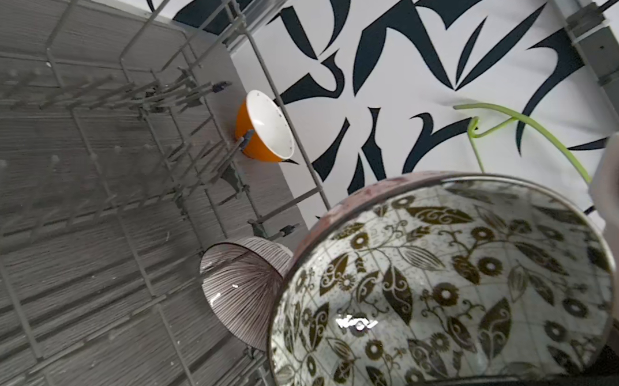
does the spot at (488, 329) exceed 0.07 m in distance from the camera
Yes
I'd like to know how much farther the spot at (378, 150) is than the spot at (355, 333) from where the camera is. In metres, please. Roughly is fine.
The gap is 0.53 m.
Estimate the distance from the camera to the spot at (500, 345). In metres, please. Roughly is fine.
0.18 m or so.
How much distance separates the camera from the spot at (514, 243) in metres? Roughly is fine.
0.17 m, roughly.
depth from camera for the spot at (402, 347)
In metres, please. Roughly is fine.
The camera is 0.19 m from the spot at (402, 347).
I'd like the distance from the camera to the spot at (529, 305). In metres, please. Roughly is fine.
The depth is 0.18 m.
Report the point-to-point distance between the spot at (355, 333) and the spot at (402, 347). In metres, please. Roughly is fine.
About 0.02 m apart.
